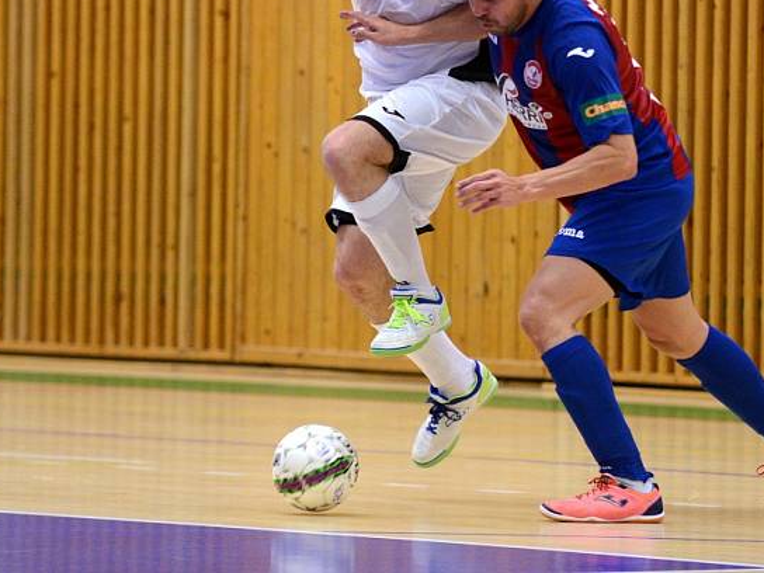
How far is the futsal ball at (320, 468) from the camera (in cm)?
1034.4
